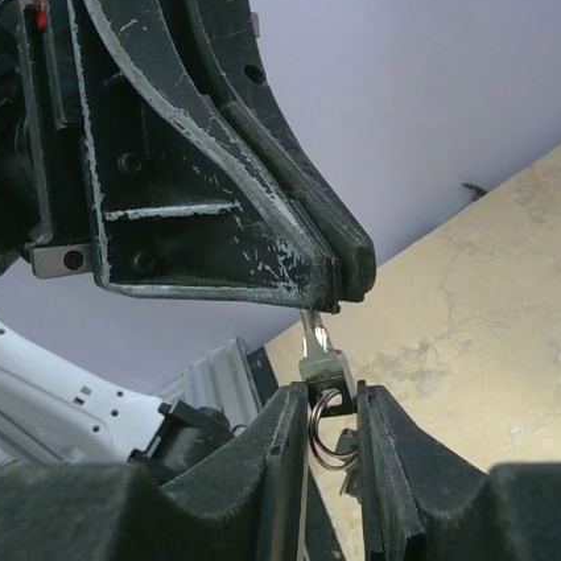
[INFO] viewer distance to the small silver key at column 322, row 367: 140 millimetres
